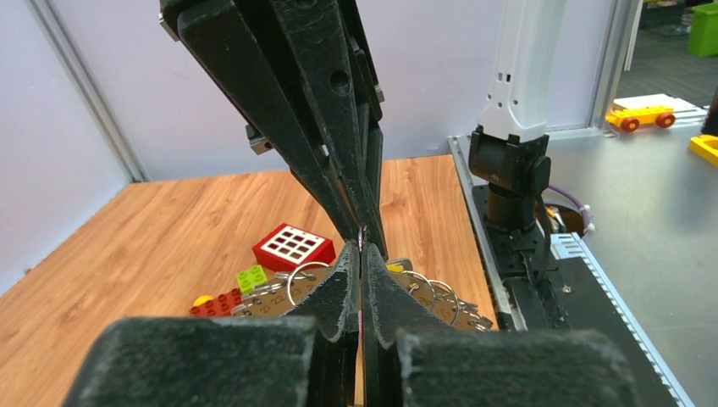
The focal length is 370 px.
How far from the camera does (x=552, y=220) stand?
530mm

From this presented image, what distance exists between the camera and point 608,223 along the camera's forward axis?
0.50 m

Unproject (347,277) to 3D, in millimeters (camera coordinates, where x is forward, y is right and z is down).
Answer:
(104, -5, 20)

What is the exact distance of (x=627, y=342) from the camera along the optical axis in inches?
13.85

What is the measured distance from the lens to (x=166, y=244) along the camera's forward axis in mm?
601

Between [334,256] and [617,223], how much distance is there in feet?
1.28

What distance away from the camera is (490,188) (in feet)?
1.60

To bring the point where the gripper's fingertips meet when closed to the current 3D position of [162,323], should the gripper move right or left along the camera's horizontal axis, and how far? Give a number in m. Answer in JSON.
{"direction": "left", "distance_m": 0.018}

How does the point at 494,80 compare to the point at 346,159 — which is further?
the point at 494,80

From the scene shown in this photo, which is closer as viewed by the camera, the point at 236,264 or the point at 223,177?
the point at 236,264

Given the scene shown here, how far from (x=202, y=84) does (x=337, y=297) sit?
0.78 meters

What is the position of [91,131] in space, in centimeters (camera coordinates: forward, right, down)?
(76.0, -57.5, -15.7)

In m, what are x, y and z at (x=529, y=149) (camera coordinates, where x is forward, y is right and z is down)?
(0.415, 0.186, -0.065)

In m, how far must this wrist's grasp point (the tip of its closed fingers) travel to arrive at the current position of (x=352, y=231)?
0.02

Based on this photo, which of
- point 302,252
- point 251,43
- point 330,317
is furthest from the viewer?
point 302,252

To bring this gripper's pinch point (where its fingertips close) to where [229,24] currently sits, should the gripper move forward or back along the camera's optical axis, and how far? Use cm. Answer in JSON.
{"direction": "back", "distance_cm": 2.8}

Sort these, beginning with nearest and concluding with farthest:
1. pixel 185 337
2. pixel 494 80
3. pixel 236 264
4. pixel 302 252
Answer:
1. pixel 185 337
2. pixel 494 80
3. pixel 302 252
4. pixel 236 264

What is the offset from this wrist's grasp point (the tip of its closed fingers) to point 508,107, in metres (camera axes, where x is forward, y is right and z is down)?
(0.253, 0.159, -0.127)

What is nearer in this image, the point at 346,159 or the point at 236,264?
the point at 346,159

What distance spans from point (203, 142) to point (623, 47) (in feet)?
2.79

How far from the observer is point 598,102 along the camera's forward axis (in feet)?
2.31

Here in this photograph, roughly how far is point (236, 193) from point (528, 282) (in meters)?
0.53

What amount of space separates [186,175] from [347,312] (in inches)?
35.27

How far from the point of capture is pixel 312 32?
0.13 metres

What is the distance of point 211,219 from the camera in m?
0.65

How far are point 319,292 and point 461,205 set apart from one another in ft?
1.68

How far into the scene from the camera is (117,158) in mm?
820
